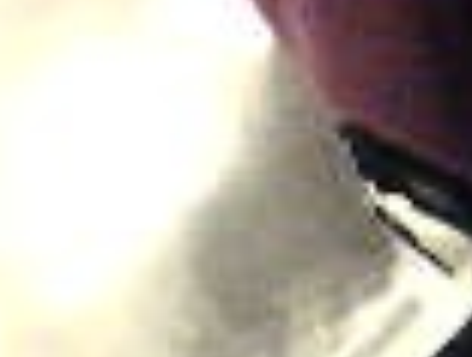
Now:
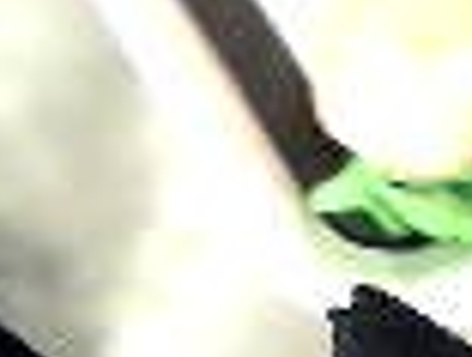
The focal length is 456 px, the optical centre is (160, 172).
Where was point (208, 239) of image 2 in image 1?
out of view
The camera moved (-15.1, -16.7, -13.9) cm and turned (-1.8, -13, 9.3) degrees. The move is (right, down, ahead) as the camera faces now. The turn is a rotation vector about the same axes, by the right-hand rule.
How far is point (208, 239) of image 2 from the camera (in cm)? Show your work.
Match in image 1: out of view, so can't triangulate
Estimated depth ≈ 30.9 cm
